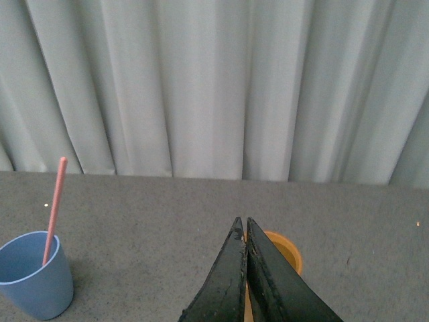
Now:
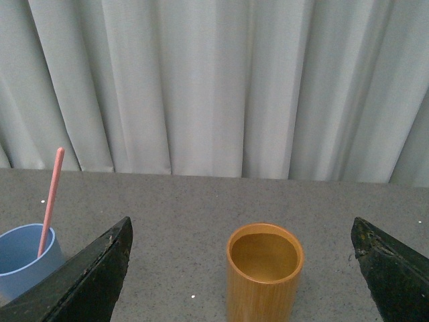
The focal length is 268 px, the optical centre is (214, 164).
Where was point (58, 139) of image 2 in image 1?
[60, 141]
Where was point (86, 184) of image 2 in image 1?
[88, 187]
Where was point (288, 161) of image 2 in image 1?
[288, 163]
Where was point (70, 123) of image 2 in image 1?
[71, 127]
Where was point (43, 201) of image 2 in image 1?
[46, 205]
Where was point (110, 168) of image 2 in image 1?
[112, 170]
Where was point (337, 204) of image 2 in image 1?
[336, 206]
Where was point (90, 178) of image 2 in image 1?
[92, 181]
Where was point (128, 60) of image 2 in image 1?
[128, 64]
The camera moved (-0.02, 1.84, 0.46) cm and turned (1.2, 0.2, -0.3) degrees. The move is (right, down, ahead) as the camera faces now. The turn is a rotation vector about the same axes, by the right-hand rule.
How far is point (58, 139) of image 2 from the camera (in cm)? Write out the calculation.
In image 1: (60, 141)
Lens distortion: small
With the camera's turn undone = (60, 141) rotated by (-1.2, -0.2, 0.3) degrees = (59, 146)
Shift in y = 146 - 139 = 7 px, too small to triangulate
Estimated depth ≈ 61.2 cm
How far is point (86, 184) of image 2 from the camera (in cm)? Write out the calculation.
In image 1: (88, 187)
Lens distortion: small
With the camera's turn undone = (88, 187) rotated by (-1.2, -0.2, 0.3) degrees = (86, 192)
Shift in y = 192 - 184 = 8 px, too small to triangulate
Estimated depth ≈ 60.6 cm
